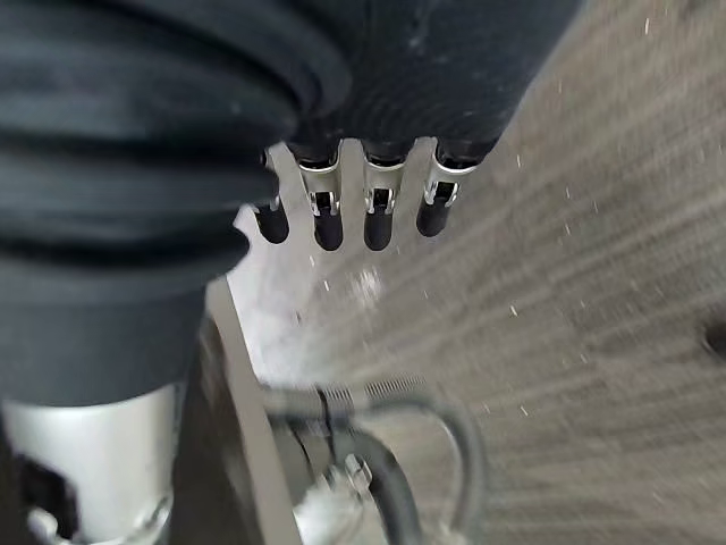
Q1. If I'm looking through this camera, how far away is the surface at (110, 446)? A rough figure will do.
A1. around 62 millimetres

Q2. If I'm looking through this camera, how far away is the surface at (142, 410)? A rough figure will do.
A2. around 64 millimetres

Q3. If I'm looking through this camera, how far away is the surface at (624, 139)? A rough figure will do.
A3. around 502 millimetres

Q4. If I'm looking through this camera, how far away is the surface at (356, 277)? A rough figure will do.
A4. around 838 millimetres

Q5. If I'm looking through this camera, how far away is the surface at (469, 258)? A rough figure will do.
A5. around 662 millimetres

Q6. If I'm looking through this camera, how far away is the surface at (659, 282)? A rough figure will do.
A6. around 500 millimetres

